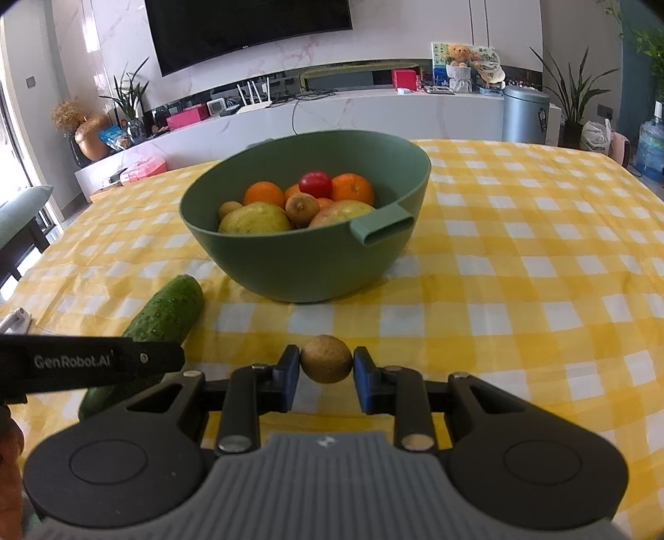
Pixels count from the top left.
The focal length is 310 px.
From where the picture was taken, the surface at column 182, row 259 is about 30.0 cm away.
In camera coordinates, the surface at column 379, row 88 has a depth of 155.5 cm.
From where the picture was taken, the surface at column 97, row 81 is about 147.7 cm away.
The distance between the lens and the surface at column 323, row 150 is 30.1 cm.
